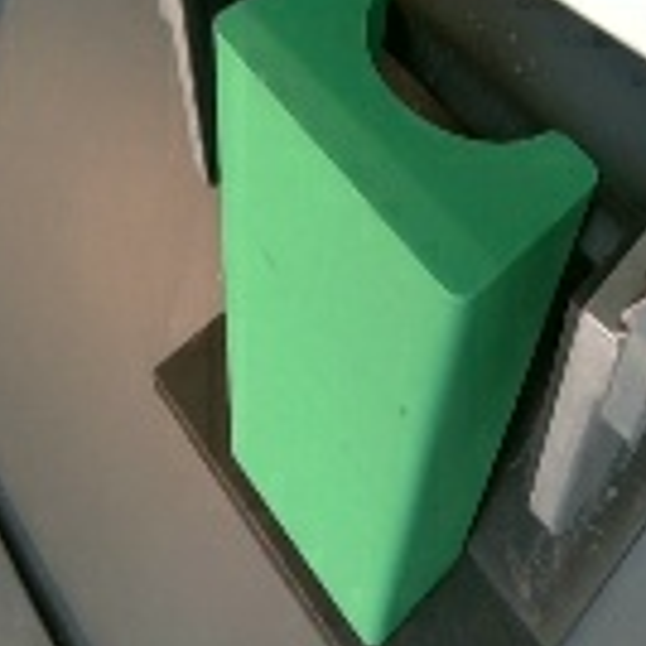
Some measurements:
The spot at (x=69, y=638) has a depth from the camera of 30.3cm.
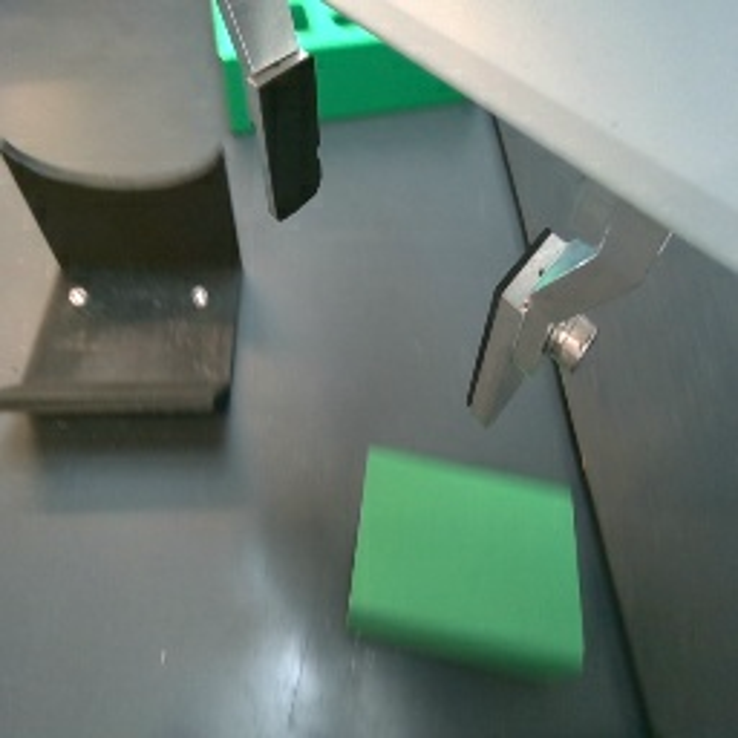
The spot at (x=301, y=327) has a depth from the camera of 29.5cm.
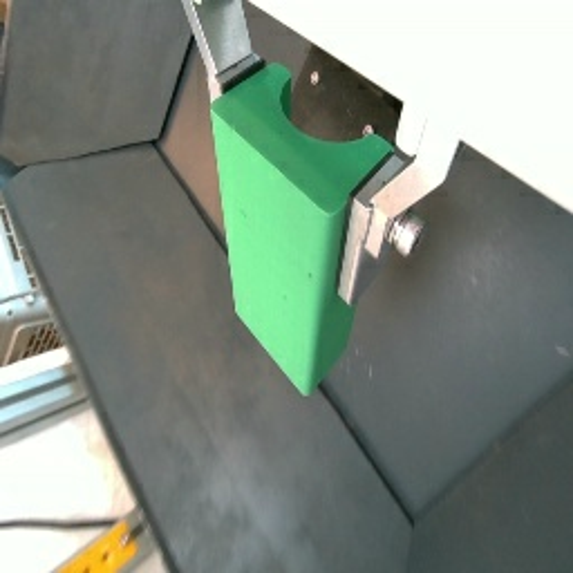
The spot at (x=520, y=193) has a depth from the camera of 28.3cm.
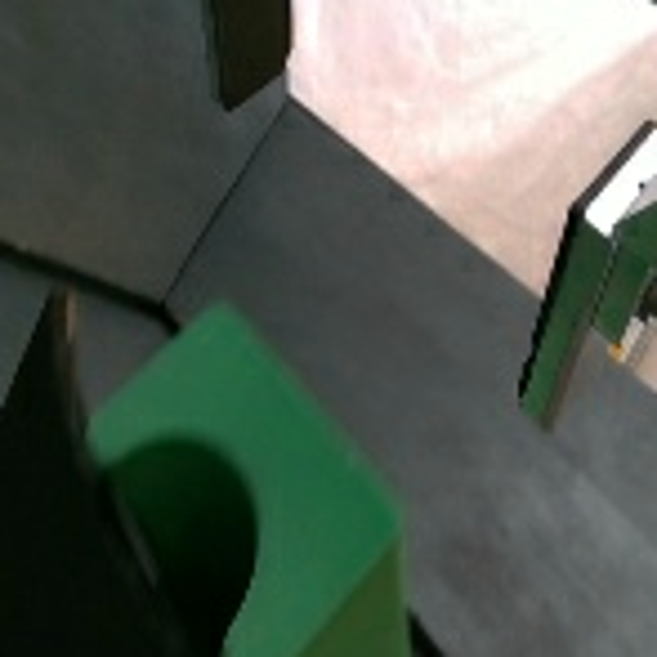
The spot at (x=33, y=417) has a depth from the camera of 15.8cm.
